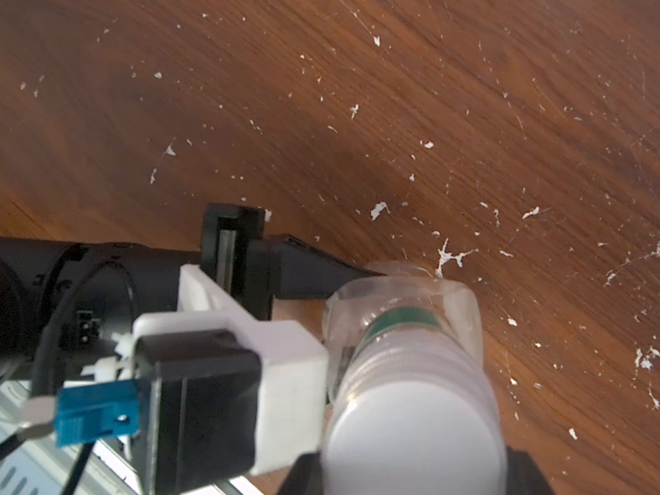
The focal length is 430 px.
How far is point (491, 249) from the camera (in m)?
0.295
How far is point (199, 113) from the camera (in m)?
0.309
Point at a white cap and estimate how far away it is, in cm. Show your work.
Location: (414, 450)
Edge pixels: (322, 452), (505, 452)
Size in pixels = 505 - 322 = 183 px
True size ≈ 3.7 cm
Distance from the camera = focal length · true size / size in pixels = 430 · 3.7 / 183 = 8.7 cm
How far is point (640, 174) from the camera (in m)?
0.293
